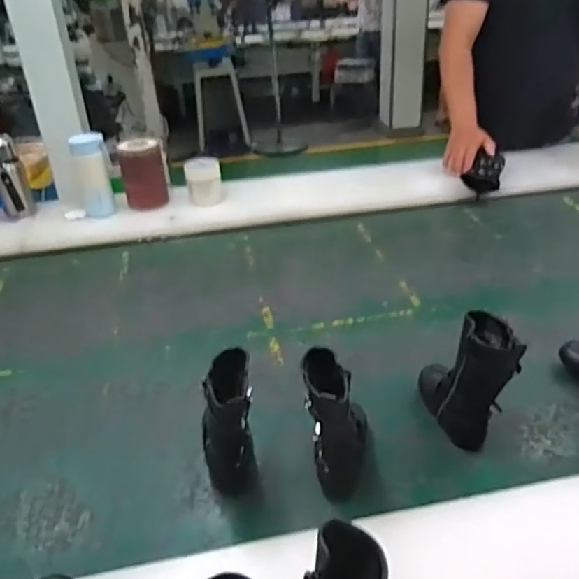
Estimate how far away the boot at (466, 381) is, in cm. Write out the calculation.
Edges: (501, 318), (441, 427)
True size ≈ 15.7 cm
Apparent size = sqrt((501 - 441)^2 + (427 - 318)^2) = 124 px
Focal length ≈ 550 px
Depth = focal length * true size / apparent size = 550 * 15.7 / 124 = 69.6 cm
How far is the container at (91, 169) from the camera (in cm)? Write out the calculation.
Edges: (83, 133), (104, 217)
True size ≈ 20.2 cm
Apparent size = sqrt((104 - 83)^2 + (217 - 133)^2) = 87 px
Depth = focal length * true size / apparent size = 550 * 20.2 / 87 = 127.7 cm
